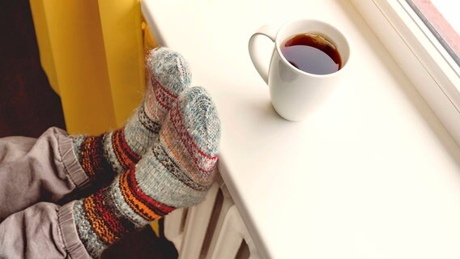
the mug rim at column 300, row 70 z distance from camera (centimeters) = 87
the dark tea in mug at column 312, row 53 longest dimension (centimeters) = 7
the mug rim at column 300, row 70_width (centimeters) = 8
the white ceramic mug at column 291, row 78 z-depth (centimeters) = 88
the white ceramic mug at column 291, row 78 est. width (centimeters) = 10
